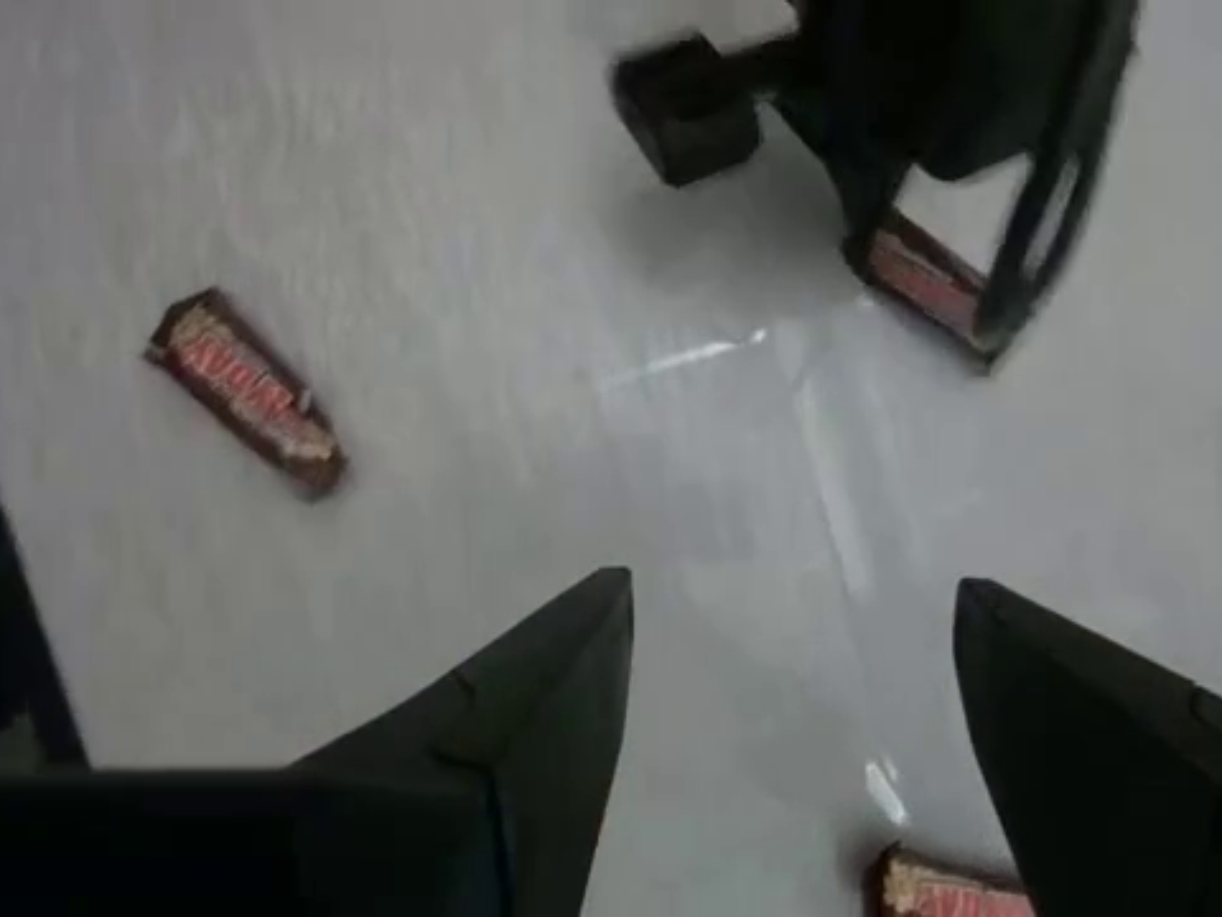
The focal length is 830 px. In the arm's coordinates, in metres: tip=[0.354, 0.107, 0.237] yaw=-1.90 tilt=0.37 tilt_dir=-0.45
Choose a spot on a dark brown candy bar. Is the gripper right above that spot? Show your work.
Dark brown candy bar: at (207, 347)
Spot straight below the gripper: (723, 511)
Gap right in the image ≈ -0.193 m
Gap up in the image ≈ 0.062 m
Image right, in the arm's axes = (cos(yaw), sin(yaw)) = (cos(-1.90), sin(-1.90)) = (-0.323, -0.946)
Image up, in the arm's axes = (-sin(yaw), cos(yaw)) = (0.946, -0.323)
Move = gap right × image right + gap up × image up = -0.193 × (-0.323, -0.946) + 0.062 × (0.946, -0.323) = (0.121, 0.163) m
Target = tip + move = (0.354, 0.107) + (0.121, 0.163) = (0.475, 0.270) m
Length of the move = √(0.121² + 0.163²) = 0.203 m
Lined up (within 0.02 m)? 0.203 ≥ 0.02, so no
